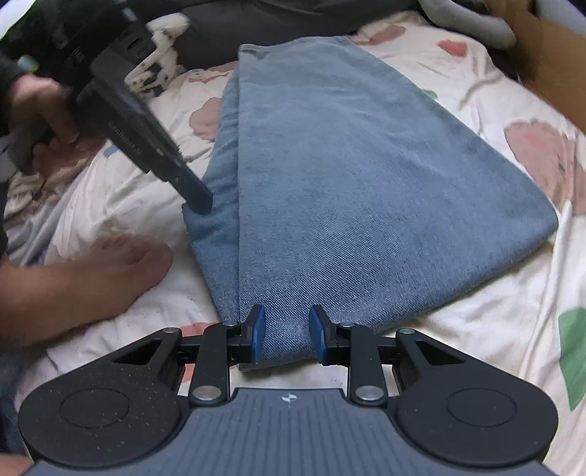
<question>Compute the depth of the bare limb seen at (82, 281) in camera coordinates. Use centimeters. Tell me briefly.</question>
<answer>In this image, the depth of the bare limb seen at (82, 281) is roughly 17.3 centimeters.</answer>
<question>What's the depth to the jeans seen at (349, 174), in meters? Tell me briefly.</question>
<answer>The depth of the jeans seen at (349, 174) is 0.224 meters.</answer>
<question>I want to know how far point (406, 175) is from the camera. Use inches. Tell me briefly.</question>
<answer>From the viewpoint of this photo, point (406, 175) is 8.6 inches away.</answer>
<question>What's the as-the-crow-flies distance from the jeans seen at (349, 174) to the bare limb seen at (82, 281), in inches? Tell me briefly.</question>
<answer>The jeans seen at (349, 174) and the bare limb seen at (82, 281) are 9.5 inches apart.</answer>
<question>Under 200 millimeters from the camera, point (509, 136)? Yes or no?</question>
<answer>No.</answer>
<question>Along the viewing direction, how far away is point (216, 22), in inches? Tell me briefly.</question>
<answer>The estimated depth of point (216, 22) from the camera is 21.8 inches.</answer>
